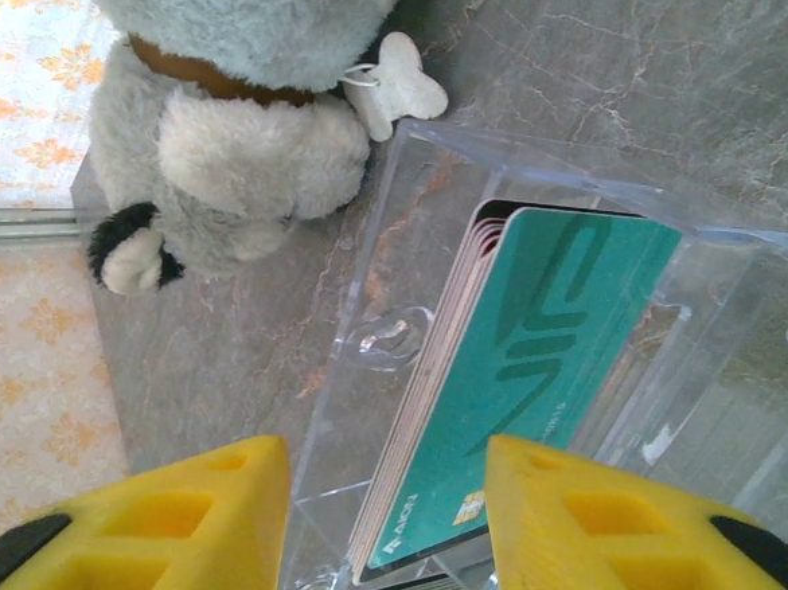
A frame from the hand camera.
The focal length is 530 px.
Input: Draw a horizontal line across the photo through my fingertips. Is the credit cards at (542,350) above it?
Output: yes
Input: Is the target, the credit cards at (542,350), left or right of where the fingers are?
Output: right
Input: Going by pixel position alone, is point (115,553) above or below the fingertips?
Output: below
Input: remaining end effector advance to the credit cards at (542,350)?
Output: 17 mm
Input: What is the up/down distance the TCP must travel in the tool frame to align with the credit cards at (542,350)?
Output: up: 12 mm
